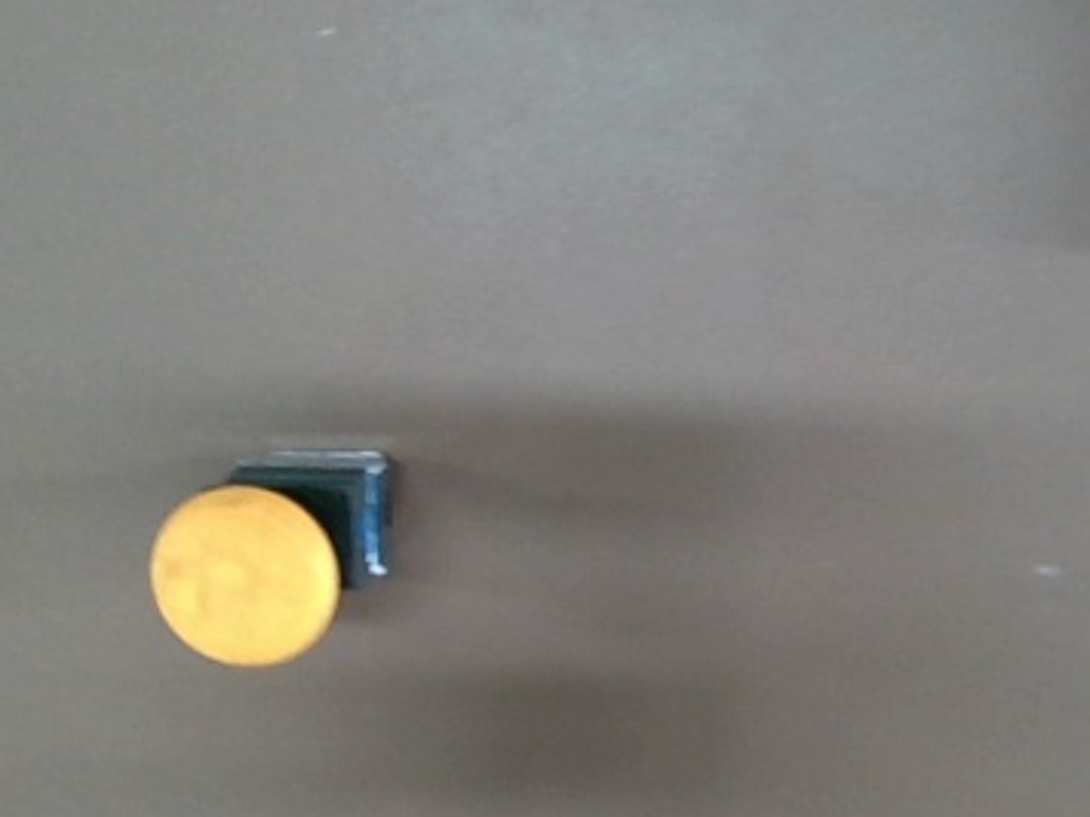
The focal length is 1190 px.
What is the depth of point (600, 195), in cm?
30.8
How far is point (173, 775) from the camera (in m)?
0.34
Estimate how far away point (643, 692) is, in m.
0.33
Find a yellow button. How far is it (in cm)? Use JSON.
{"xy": [241, 563], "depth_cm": 24.8}
